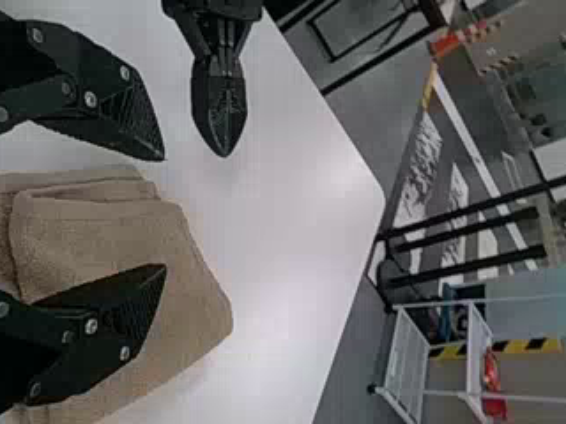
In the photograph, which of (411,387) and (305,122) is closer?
(305,122)

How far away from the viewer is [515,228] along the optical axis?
6135 millimetres

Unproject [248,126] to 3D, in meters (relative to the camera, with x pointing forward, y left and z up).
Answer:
(0.583, 0.051, 0.130)

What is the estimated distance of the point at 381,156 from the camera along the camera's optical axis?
294.1 centimetres

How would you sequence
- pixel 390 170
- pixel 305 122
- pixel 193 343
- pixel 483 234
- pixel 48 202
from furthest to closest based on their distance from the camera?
pixel 483 234 > pixel 390 170 > pixel 305 122 > pixel 193 343 > pixel 48 202

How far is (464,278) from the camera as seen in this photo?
3372 millimetres

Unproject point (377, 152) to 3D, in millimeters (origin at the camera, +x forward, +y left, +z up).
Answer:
(2908, -728, 454)

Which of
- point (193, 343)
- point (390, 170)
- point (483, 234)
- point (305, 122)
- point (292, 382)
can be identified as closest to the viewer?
point (193, 343)

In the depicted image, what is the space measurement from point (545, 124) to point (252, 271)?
8238 millimetres

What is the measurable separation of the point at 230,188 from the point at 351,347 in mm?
1649

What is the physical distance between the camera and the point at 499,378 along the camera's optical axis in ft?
6.519

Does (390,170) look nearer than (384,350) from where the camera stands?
No

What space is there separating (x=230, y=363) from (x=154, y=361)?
0.343 feet

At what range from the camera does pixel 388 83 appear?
356.0cm

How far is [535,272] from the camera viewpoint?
2.366m

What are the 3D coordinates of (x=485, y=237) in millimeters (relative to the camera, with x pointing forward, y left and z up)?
(4461, -2423, -306)

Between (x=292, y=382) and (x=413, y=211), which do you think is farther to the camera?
(x=413, y=211)

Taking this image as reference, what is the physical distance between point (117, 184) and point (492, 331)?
2.435 meters

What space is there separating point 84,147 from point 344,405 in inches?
69.05

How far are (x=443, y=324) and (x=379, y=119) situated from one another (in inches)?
65.74

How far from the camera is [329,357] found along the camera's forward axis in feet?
1.819

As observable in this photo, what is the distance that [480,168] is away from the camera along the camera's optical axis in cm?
541.5

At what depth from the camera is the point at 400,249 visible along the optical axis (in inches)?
100.33
